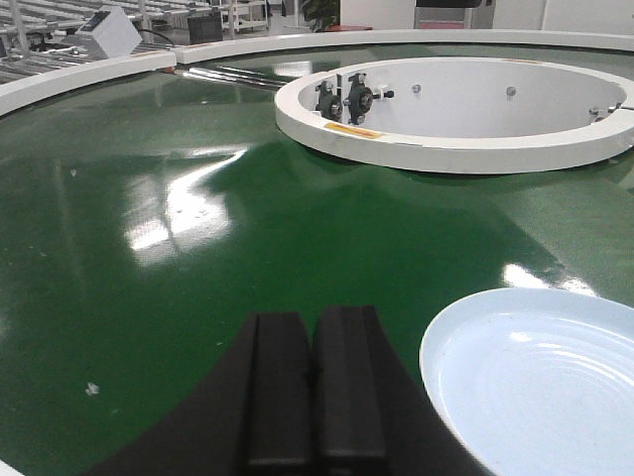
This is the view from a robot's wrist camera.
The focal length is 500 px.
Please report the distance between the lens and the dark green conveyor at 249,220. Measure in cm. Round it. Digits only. 51
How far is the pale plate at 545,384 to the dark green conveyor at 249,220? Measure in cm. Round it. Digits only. 31
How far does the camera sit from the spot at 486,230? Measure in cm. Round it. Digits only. 48
